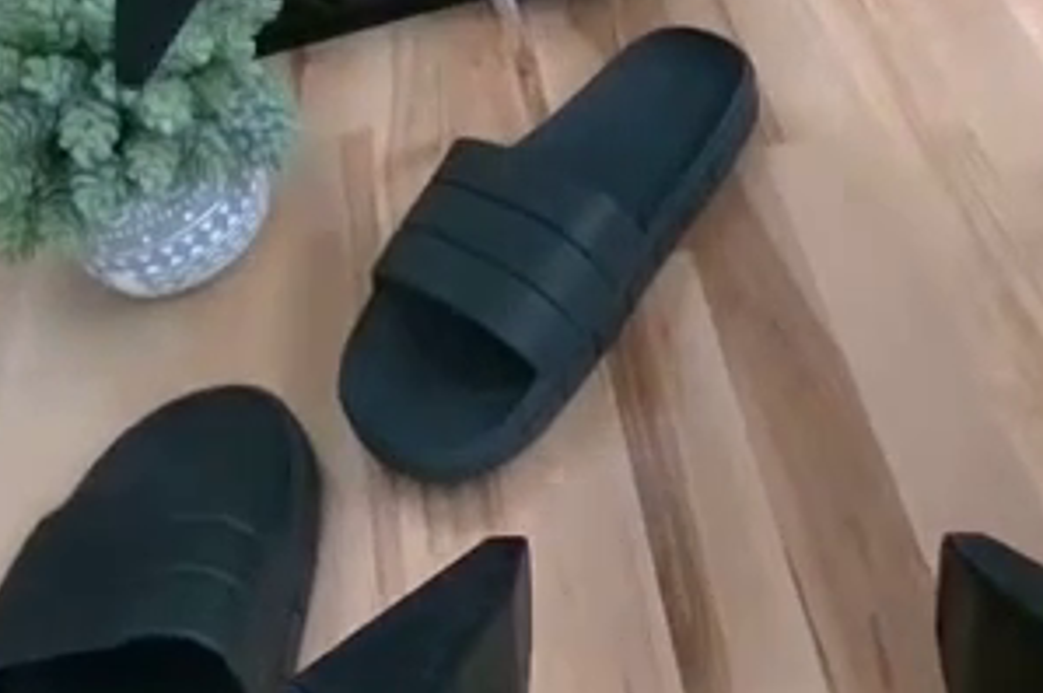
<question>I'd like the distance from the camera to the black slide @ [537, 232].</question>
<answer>42.4 cm</answer>
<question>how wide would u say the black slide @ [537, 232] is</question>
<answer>9.0 cm</answer>
